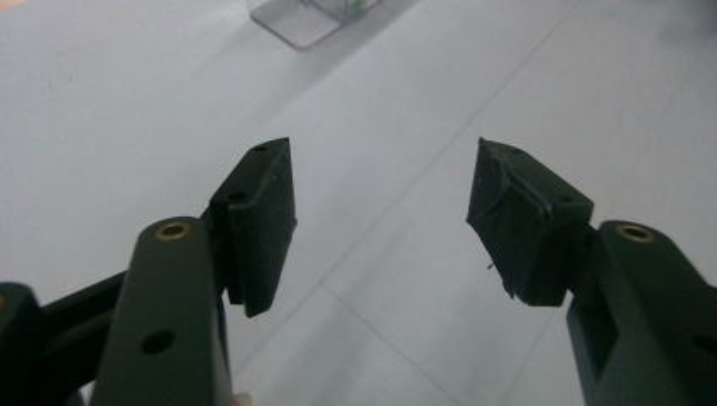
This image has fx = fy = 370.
Prompt: I need to know if pixel (352, 65) is closer than 610 mm to the camera. Return a boolean.
Response: True

Prompt: What's the camera's distance to pixel (415, 170), in mm? A rough figure will do.
Response: About 207 mm.

Prompt: Which has the larger depth value, pixel (339, 374) or pixel (137, 205)?
Response: Pixel (137, 205).

